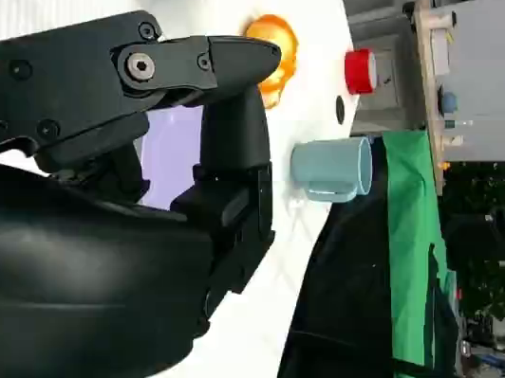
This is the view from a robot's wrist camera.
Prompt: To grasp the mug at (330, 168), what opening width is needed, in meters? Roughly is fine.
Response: 0.11 meters

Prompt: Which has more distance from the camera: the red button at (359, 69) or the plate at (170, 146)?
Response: the red button

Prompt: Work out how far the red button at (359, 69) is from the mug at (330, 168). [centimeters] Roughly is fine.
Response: 37 centimeters

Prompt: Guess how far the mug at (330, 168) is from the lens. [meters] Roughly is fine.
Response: 0.48 meters

